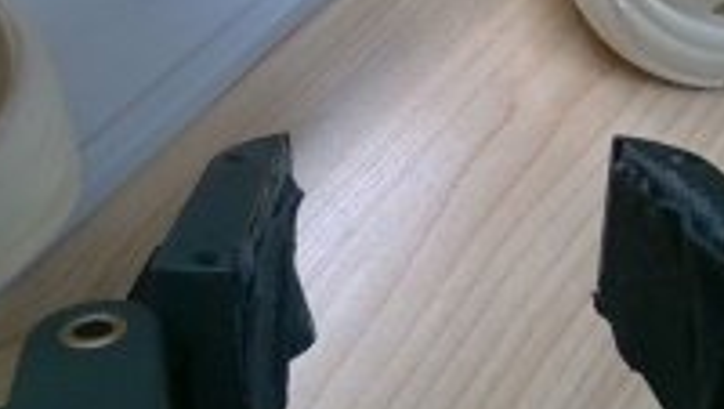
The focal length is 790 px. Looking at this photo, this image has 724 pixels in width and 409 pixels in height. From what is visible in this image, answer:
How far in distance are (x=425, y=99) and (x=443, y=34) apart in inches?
1.20

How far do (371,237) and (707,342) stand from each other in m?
0.15

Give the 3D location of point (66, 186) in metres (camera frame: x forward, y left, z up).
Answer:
(0.183, 0.068, 0.004)

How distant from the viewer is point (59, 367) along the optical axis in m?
0.07

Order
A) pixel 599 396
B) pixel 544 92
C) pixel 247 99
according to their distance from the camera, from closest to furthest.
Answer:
1. pixel 599 396
2. pixel 247 99
3. pixel 544 92

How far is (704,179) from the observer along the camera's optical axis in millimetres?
92

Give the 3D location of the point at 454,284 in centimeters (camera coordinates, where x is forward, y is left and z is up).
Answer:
(22.5, -2.6, -2.3)

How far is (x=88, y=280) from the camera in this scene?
0.673ft

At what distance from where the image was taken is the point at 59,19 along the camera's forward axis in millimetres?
232

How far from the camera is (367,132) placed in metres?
0.24

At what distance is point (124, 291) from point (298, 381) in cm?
5.1

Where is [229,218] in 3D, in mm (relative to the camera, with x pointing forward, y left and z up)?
(86, 14, -2)

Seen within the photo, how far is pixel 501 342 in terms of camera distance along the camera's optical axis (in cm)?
21.9

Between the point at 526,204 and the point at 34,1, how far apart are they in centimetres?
16.1

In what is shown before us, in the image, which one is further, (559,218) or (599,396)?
(559,218)

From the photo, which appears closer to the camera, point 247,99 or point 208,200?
point 208,200

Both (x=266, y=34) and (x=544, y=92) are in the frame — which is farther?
(x=544, y=92)

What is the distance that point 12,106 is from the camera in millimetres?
155

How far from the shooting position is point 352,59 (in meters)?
0.26

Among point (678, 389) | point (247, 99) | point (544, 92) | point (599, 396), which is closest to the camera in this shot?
point (678, 389)

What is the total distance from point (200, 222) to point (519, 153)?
0.18 meters

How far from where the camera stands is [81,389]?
0.215 ft

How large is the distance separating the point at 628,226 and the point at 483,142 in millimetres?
150
